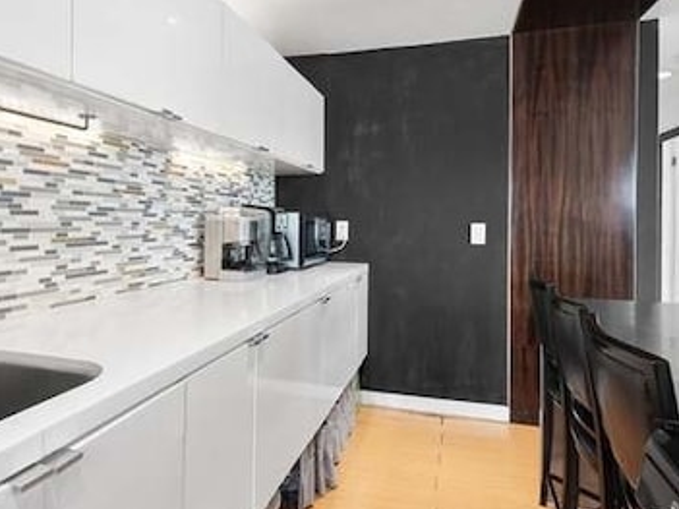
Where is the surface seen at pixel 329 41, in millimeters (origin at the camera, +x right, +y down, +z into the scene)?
(-73, -1372, 3270)

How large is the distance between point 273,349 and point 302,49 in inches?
96.4

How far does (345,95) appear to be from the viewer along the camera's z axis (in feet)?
11.5

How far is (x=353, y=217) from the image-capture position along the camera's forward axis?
3567 millimetres

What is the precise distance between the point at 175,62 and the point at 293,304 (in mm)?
899

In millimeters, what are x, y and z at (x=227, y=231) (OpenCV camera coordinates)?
(-545, -116, 2452)

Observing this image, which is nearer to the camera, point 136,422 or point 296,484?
point 136,422

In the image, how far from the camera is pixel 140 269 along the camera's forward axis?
6.73 ft

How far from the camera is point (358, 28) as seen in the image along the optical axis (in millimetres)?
3042

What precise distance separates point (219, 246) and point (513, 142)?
1.93 metres

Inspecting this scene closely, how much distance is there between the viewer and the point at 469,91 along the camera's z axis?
3311 millimetres

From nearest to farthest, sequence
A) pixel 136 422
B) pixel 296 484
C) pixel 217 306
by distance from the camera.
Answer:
pixel 136 422, pixel 217 306, pixel 296 484

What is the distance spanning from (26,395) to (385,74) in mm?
2968

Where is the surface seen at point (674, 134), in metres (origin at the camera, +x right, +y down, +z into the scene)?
(3.26, -1.20, 5.33)

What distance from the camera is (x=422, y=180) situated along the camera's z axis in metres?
3.43

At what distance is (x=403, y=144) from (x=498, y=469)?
1961 mm

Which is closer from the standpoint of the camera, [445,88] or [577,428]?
[577,428]

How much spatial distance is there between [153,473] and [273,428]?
27.1 inches

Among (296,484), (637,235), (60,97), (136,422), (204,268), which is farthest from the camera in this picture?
(637,235)

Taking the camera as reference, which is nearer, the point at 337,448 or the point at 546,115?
the point at 337,448

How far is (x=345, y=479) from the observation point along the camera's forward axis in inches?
101

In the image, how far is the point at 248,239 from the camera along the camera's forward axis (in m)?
2.52

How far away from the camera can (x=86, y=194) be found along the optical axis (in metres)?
1.72
